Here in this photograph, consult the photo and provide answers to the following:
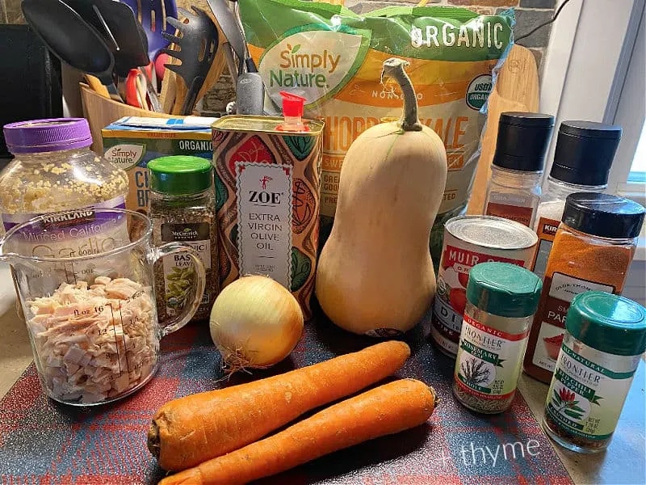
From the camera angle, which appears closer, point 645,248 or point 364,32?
point 364,32

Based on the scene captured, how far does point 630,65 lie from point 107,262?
1.12 meters

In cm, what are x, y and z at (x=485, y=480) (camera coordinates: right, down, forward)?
(16, 23, 46)

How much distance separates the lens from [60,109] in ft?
2.72

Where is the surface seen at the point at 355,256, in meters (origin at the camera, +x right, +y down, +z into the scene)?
(0.04, 0.02, 0.62)

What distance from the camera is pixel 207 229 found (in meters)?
0.64

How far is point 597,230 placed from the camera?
0.51 meters

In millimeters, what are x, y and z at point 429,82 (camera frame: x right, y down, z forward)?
(150, -224, 681)

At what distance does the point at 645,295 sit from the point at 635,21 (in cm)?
61

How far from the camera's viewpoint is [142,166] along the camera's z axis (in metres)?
0.69

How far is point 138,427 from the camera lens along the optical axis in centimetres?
50

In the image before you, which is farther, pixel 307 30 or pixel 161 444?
pixel 307 30

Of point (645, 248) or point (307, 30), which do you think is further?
point (645, 248)

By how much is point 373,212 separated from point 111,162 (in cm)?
38

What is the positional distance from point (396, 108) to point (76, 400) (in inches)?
21.5

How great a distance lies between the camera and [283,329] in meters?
0.57

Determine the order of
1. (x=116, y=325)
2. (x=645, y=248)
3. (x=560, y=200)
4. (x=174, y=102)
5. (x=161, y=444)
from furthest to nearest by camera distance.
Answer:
(x=645, y=248)
(x=174, y=102)
(x=560, y=200)
(x=116, y=325)
(x=161, y=444)

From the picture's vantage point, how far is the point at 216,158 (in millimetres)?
613

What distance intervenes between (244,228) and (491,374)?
35 centimetres

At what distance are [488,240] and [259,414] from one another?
33 centimetres

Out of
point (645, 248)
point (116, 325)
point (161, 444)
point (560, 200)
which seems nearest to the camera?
point (161, 444)

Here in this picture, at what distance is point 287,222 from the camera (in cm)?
64

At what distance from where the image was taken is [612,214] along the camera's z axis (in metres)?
0.50
